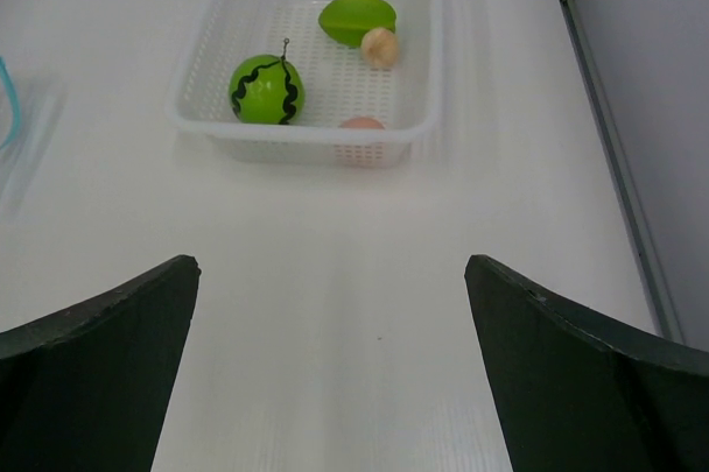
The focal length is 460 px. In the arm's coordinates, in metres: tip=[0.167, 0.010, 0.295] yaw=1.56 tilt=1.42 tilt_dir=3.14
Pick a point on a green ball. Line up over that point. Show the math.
Green ball: at (267, 92)
Spot straight below the gripper: (351, 397)
Gap right in the image ≈ -0.081 m
Gap up in the image ≈ 0.278 m
Image right, in the arm's axes = (cos(yaw), sin(yaw)) = (cos(1.56), sin(1.56)) = (0.011, 1.000)
Image up, in the arm's axes = (-sin(yaw), cos(yaw)) = (-1.000, 0.011)
Move = gap right × image right + gap up × image up = -0.081 × (0.011, 1.000) + 0.278 × (-1.000, 0.011) = (-0.279, -0.078) m
Target = tip + move = (0.167, 0.010) + (-0.279, -0.078) = (-0.112, -0.068) m
Length of the move = √((-0.279)² + (-0.078)²) = 0.290 m
Lined up before the move (within 0.02 m)? 0.290 ≥ 0.02, so no
